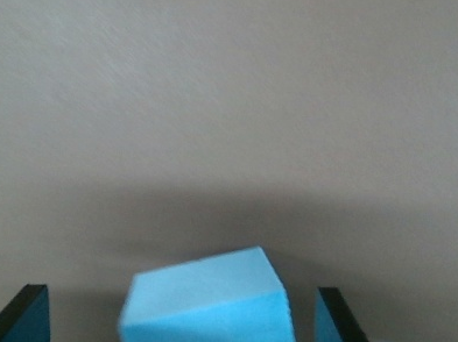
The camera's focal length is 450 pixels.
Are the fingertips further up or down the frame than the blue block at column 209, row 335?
up

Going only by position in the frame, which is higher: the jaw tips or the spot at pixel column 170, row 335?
the jaw tips

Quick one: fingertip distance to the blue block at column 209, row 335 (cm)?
2.1

